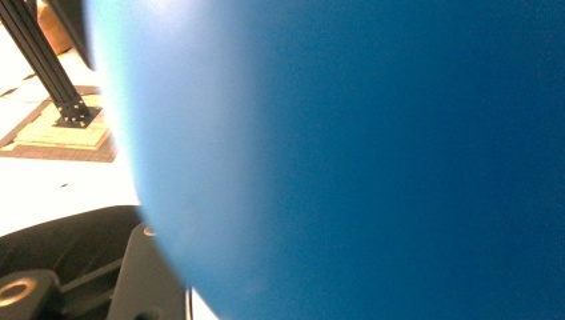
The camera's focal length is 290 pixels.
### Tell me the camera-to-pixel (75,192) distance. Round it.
approx. 123 cm

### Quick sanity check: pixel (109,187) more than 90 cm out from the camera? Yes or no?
yes

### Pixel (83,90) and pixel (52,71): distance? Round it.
approx. 35 cm

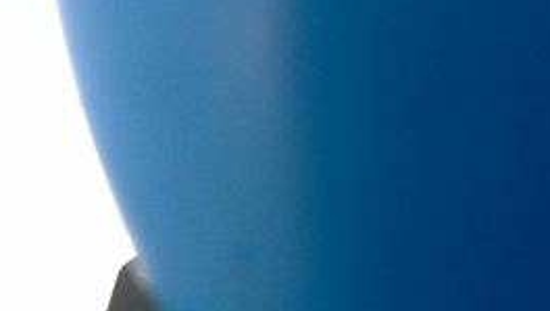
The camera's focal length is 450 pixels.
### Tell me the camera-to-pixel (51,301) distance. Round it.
approx. 18 cm

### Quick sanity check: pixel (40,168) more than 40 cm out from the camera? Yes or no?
no

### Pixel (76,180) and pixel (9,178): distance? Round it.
approx. 3 cm

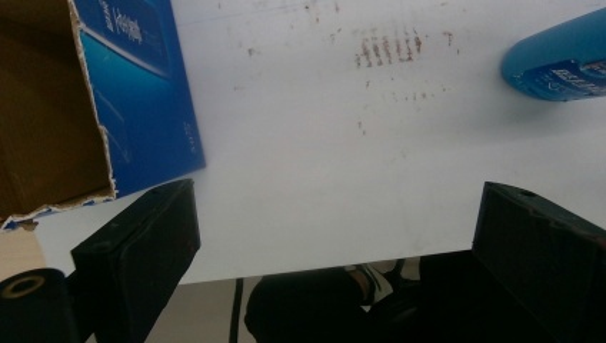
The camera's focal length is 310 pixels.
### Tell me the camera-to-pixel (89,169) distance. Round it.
approx. 29 cm

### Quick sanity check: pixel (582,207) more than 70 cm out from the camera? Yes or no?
no

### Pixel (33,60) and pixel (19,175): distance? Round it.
approx. 10 cm

